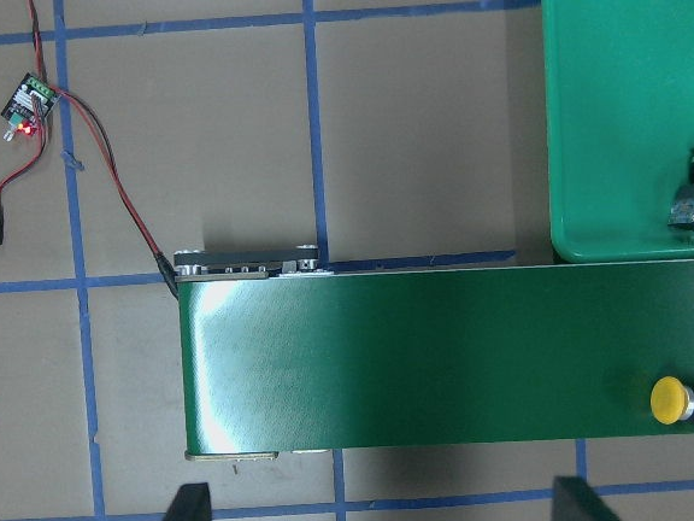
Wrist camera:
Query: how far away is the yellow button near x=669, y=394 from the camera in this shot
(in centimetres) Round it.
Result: Close to 46 centimetres.
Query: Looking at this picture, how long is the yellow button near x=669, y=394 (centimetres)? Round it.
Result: 4 centimetres or so.
